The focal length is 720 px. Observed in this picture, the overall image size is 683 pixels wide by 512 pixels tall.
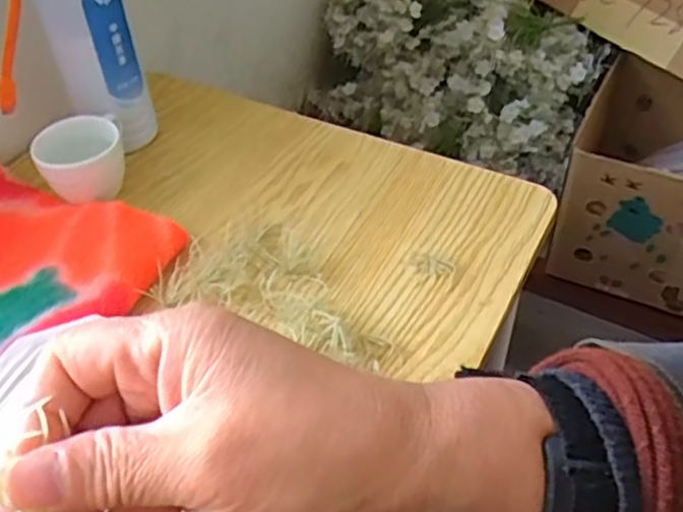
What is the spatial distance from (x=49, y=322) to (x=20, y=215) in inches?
4.58

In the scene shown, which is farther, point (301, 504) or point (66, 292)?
point (66, 292)

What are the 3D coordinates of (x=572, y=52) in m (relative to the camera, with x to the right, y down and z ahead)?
(0.255, -0.225, 0.789)

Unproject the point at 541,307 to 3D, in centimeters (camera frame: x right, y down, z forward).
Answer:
(22.8, 5.9, 81.8)

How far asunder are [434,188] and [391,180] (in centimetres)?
3.3

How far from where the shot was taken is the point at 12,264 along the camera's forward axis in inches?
18.18

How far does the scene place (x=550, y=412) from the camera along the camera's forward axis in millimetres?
235

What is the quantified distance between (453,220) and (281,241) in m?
0.123

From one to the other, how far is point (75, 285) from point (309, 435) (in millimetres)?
290

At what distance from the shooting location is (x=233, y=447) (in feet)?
0.631

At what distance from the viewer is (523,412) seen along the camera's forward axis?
0.231 meters

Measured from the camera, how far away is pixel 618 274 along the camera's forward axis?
2.423 feet

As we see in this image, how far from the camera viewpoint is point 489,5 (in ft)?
2.637

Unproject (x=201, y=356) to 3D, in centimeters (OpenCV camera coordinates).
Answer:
(-4.0, 2.9, 20.7)

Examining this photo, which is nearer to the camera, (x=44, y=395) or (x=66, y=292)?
(x=44, y=395)

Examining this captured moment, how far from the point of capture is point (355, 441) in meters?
0.201

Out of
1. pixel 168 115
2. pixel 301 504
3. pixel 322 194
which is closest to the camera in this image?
pixel 301 504

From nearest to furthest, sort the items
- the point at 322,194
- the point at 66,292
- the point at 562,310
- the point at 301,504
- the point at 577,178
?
1. the point at 301,504
2. the point at 66,292
3. the point at 322,194
4. the point at 577,178
5. the point at 562,310

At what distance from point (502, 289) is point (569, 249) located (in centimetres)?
32.4

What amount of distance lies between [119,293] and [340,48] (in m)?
0.574

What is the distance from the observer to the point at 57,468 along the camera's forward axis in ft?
0.651

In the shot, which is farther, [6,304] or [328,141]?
[328,141]

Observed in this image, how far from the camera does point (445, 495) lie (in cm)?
21.3
